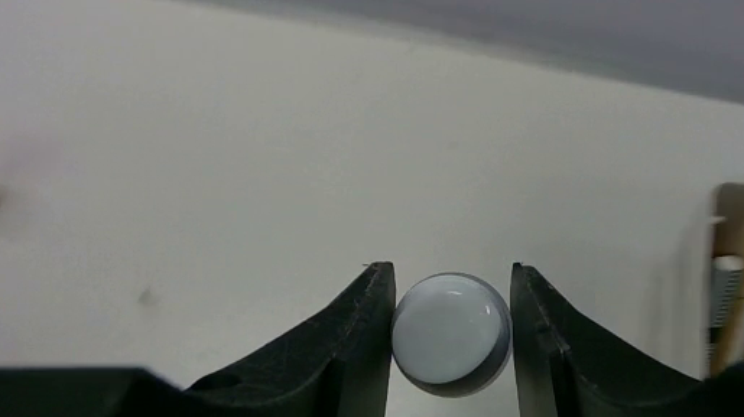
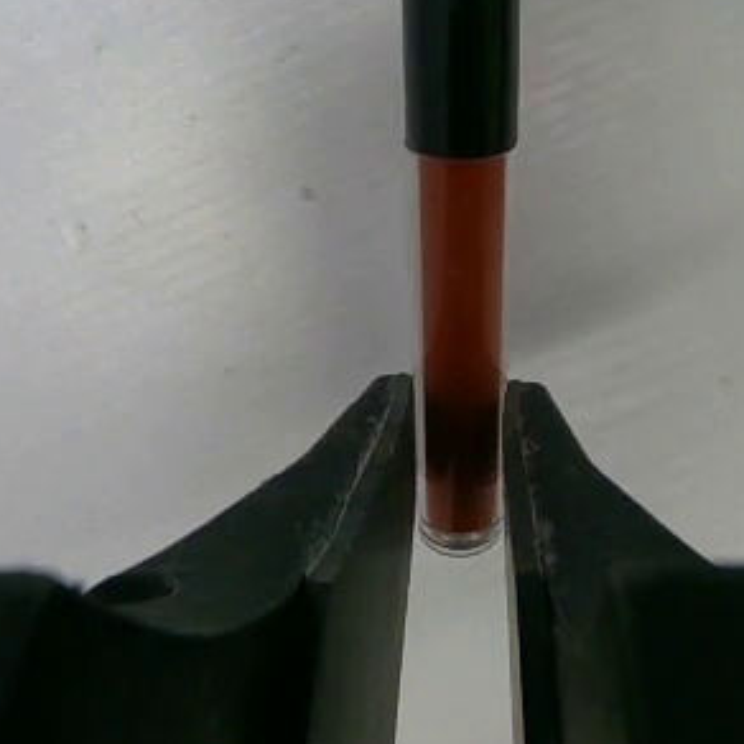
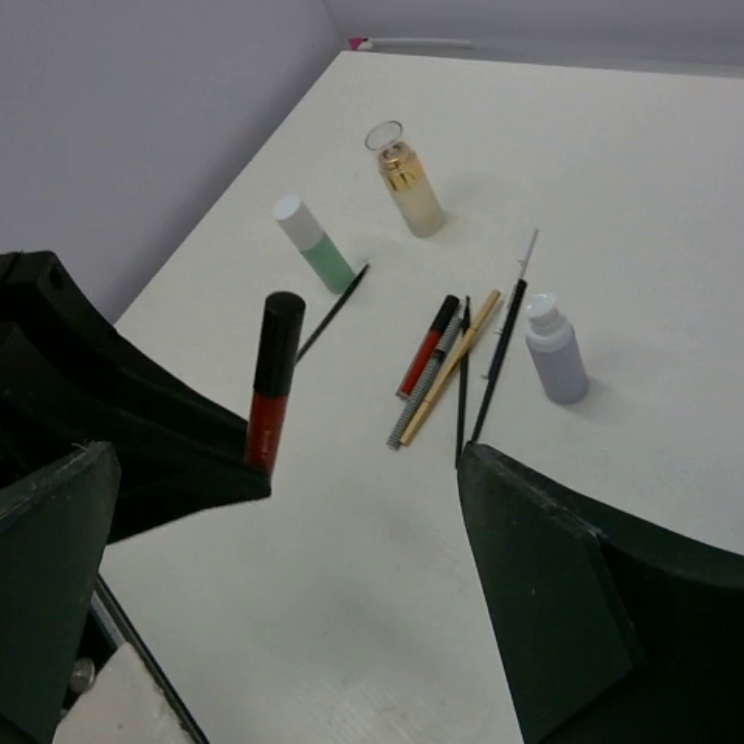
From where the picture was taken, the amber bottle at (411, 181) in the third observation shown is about 550 mm away.
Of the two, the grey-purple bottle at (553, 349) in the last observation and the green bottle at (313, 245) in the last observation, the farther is the green bottle.
